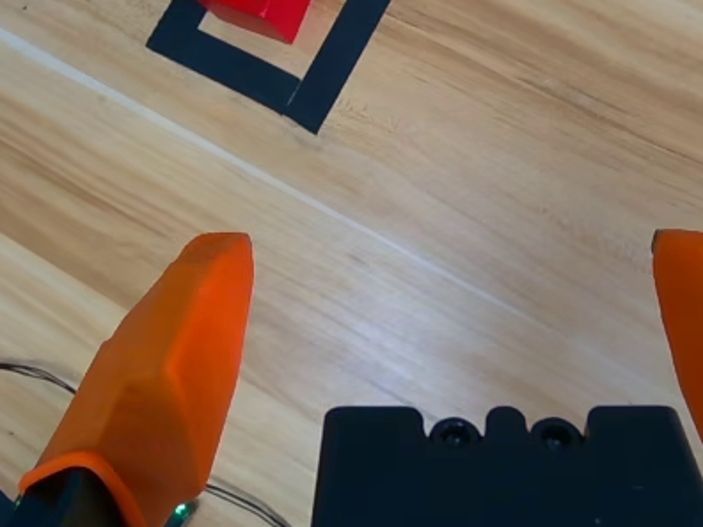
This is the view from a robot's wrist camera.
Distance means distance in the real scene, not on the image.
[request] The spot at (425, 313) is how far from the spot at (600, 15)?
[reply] 16.1cm
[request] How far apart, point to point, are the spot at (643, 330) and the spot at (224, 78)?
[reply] 23.2cm
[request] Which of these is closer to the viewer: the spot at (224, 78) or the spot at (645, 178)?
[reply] The spot at (645, 178)
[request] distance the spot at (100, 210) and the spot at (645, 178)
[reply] 26.4cm
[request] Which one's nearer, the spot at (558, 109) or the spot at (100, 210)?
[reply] The spot at (558, 109)
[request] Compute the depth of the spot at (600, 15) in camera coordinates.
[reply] 30.6cm
